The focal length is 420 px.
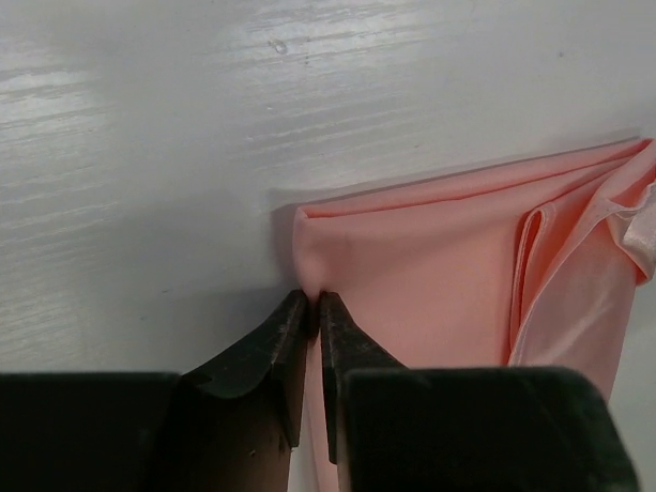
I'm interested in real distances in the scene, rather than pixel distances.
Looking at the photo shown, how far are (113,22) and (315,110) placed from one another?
0.058 metres

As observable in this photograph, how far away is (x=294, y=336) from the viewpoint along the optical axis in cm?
11.2

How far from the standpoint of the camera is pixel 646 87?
0.181 meters

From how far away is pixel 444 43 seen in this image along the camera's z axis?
13.9cm

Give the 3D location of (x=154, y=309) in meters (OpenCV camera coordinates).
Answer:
(-0.055, 0.020, 0.133)

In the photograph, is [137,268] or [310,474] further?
[310,474]

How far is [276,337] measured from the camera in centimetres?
9.9

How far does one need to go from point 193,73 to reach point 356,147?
5.5 centimetres

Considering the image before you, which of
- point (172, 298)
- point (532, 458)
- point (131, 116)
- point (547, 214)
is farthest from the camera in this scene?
point (547, 214)

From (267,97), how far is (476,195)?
0.289 feet

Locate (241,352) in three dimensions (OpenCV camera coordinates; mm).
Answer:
(-19, 23, 89)

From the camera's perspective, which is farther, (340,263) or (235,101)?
(340,263)

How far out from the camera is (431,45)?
137 mm

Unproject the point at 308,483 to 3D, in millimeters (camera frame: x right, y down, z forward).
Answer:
(-9, 105, 182)

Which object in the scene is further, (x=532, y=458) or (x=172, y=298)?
(x=172, y=298)

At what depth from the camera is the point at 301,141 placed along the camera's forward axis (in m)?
0.132

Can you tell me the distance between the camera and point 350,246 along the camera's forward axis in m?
0.146

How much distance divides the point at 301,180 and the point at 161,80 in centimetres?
4.9

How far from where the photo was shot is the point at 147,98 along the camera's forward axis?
0.113 metres

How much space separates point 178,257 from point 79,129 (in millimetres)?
44

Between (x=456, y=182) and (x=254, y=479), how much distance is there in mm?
125

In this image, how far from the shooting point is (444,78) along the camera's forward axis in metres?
0.143

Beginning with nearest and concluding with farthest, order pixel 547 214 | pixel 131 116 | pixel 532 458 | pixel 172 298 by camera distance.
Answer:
pixel 532 458 → pixel 131 116 → pixel 172 298 → pixel 547 214
